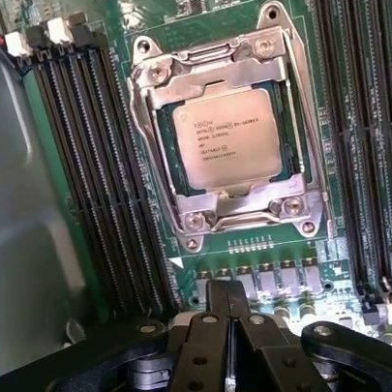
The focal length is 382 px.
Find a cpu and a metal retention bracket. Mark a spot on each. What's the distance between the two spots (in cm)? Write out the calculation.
Cpu: pixel (228, 138), depth: about 16.5 cm
Metal retention bracket: pixel (296, 125), depth: about 16.3 cm
Gap across the image: about 2.9 cm
Depth gap = 16.5 - 16.3 = 0.2 cm
Total distance = sqrt(gap across the image^2 + depth gap^2) = sqrt(2.9^2 + 0.2^2) = 2.9 cm
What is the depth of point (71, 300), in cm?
20.1
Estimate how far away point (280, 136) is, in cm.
16.3
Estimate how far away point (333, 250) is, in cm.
17.9
